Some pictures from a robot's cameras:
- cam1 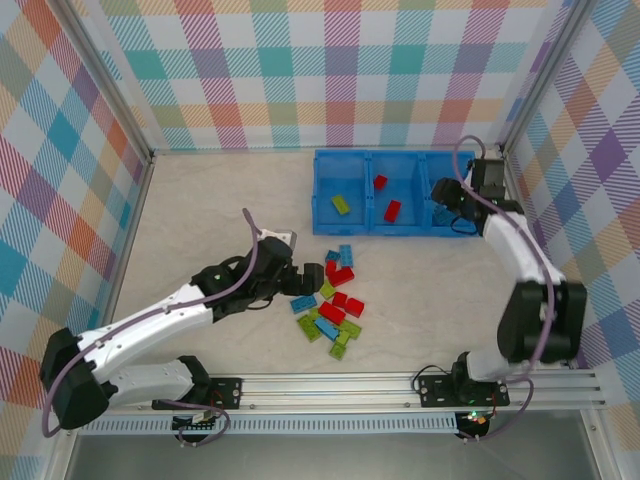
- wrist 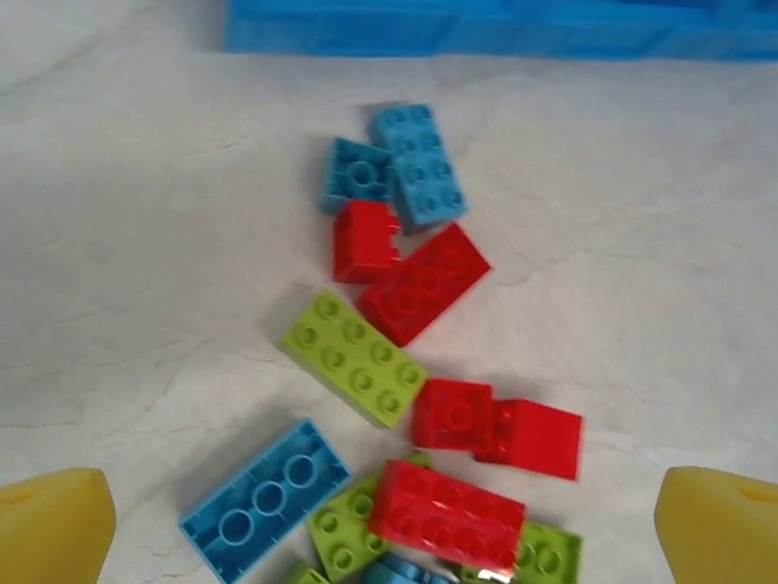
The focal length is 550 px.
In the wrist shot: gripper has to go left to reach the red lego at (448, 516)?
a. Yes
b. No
b. No
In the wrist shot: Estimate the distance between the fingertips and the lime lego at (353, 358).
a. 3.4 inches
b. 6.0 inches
b. 6.0 inches
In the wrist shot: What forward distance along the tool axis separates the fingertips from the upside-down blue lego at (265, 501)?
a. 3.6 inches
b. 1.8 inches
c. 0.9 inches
a. 3.6 inches
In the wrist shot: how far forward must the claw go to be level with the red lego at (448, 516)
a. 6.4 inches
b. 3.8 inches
b. 3.8 inches
